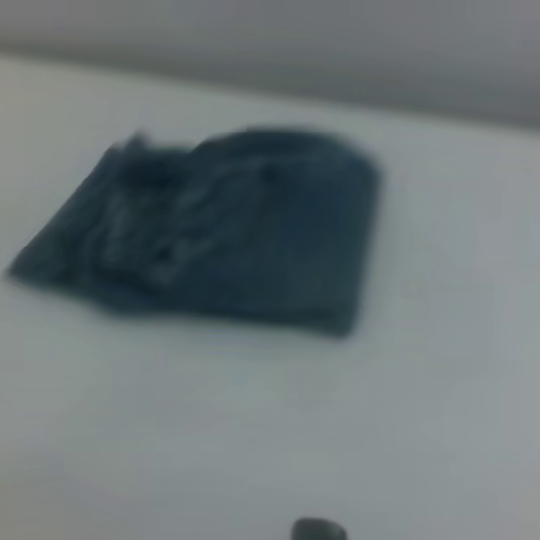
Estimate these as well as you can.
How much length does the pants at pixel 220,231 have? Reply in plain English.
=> The longest visible dimension of the pants at pixel 220,231 is 10 inches.
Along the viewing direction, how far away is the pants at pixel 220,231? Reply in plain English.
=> From the viewpoint of this photo, the pants at pixel 220,231 is 27 inches away.
